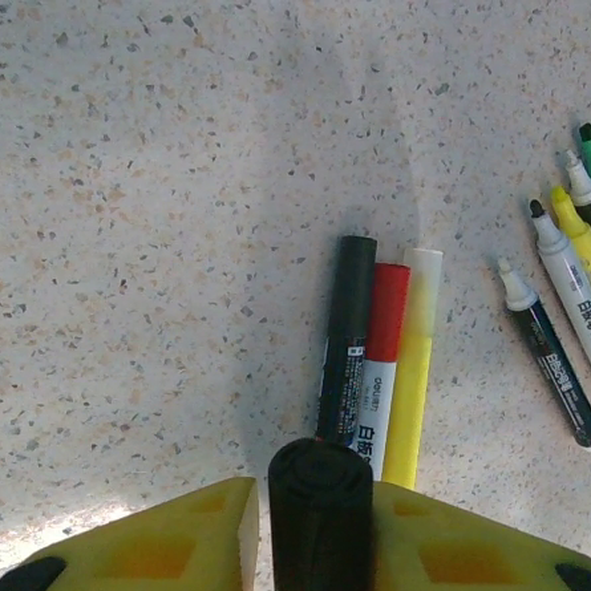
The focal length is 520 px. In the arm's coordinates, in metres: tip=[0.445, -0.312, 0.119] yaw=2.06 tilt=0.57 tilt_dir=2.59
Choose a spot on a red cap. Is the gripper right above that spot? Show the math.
Red cap: at (389, 291)
Spot straight below the gripper: (307, 507)
Offset right in the picture ≈ 0.082 m
Offset up in the picture ≈ 0.022 m
Picture right, in the arm's axes = (cos(yaw), sin(yaw)) = (cos(2.06), sin(2.06)) = (-0.470, 0.883)
Picture up, in the arm's axes = (-sin(yaw), cos(yaw)) = (-0.883, -0.470)
Move = offset right · picture right + offset up · picture up = 0.082 · (-0.470, 0.883) + 0.022 · (-0.883, -0.470) = (-0.058, 0.062) m
Goal = tip + move = (0.445, -0.312) + (-0.058, 0.062) = (0.387, -0.250) m
Length of the move = √((-0.058)² + 0.062²) = 0.085 m
Lined up (within 0.02 m)? 0.085 ≥ 0.02, so no
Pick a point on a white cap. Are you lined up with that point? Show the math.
White cap: at (587, 191)
Spot straight below the gripper: (307, 507)
Offset right in the picture ≈ 0.196 m
Offset up in the picture ≈ 0.062 m
Picture right, in the arm's axes = (cos(yaw), sin(yaw)) = (cos(2.06), sin(2.06)) = (-0.470, 0.883)
Picture up, in the arm's axes = (-sin(yaw), cos(yaw)) = (-0.883, -0.470)
Move = offset right · picture right + offset up · picture up = 0.196 · (-0.470, 0.883) + 0.062 · (-0.883, -0.470) = (-0.147, 0.144) m
Goal = tip + move = (0.445, -0.312) + (-0.147, 0.144) = (0.298, -0.168) m
Length of the move = √((-0.147)² + 0.144²) = 0.206 m
Lined up (within 0.02 m)? 0.206 ≥ 0.02, so no
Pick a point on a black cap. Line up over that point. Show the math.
Black cap: at (357, 251)
Spot straight below the gripper: (307, 507)
Offset right in the picture ≈ 0.068 m
Offset up in the picture ≈ 0.038 m
Picture right, in the arm's axes = (cos(yaw), sin(yaw)) = (cos(2.06), sin(2.06)) = (-0.470, 0.883)
Picture up, in the arm's axes = (-sin(yaw), cos(yaw)) = (-0.883, -0.470)
Move = offset right · picture right + offset up · picture up = 0.068 · (-0.470, 0.883) + 0.038 · (-0.883, -0.470) = (-0.066, 0.042) m
Goal = tip + move = (0.445, -0.312) + (-0.066, 0.042) = (0.379, -0.270) m
Length of the move = √((-0.066)² + 0.042²) = 0.078 m
Lined up before the move (within 0.02 m)? 0.078 ≥ 0.02, so no
